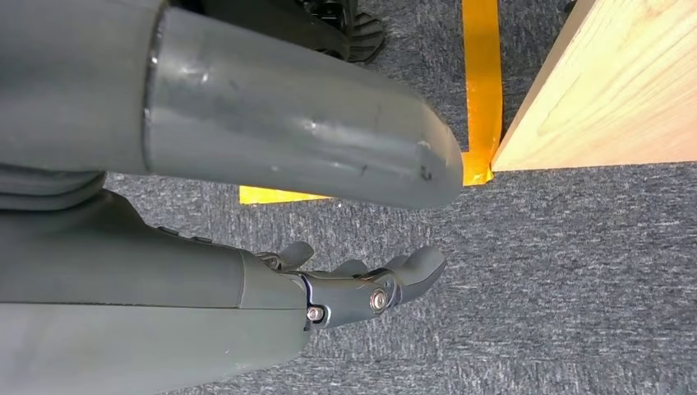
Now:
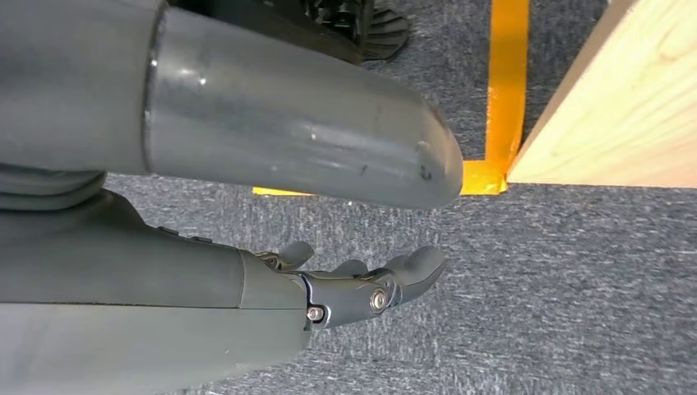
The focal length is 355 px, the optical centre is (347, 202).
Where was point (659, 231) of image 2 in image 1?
[639, 206]
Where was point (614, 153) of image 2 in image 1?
[596, 127]
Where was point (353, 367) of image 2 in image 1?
[355, 370]
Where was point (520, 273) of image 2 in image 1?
[513, 259]
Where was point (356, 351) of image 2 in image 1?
[358, 354]
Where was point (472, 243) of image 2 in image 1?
[464, 233]
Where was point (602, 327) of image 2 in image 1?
[596, 304]
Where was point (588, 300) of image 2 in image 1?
[581, 279]
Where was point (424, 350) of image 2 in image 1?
[426, 346]
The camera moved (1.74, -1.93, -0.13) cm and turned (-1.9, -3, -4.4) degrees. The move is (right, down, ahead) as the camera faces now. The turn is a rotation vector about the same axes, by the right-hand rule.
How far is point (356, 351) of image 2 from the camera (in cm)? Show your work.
Same point in image 1: (358, 354)
Lens distortion: small
With the camera's turn undone = (358, 354) rotated by (1.9, 3, 4.4) degrees = (365, 342)
Disparity in x = 365 - 356 = 9 px, too small to triangulate
Estimated depth ~ 69.8 cm
